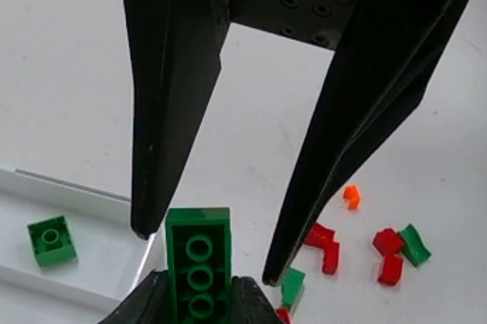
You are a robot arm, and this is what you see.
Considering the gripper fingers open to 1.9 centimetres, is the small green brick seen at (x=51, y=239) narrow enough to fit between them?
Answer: nope
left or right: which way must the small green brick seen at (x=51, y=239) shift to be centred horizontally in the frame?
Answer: right
